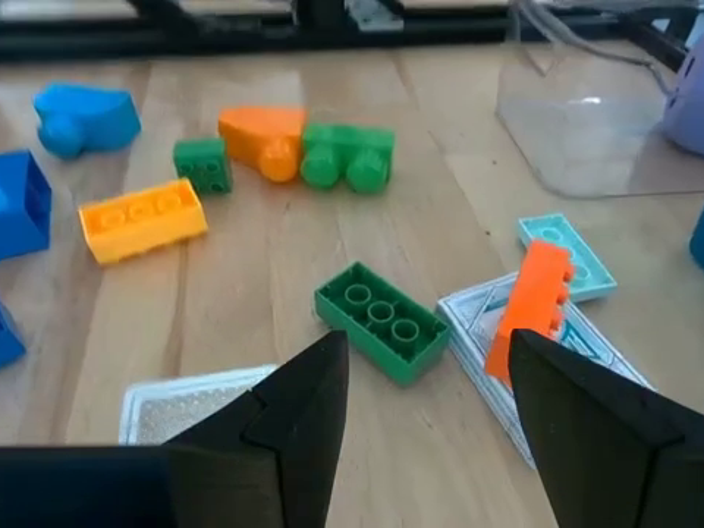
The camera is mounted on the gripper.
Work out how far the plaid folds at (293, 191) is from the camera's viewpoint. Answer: Not in view.
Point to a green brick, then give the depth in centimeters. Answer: (380, 321), 22.9 centimeters
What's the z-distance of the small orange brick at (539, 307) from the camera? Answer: 19.8 centimeters.
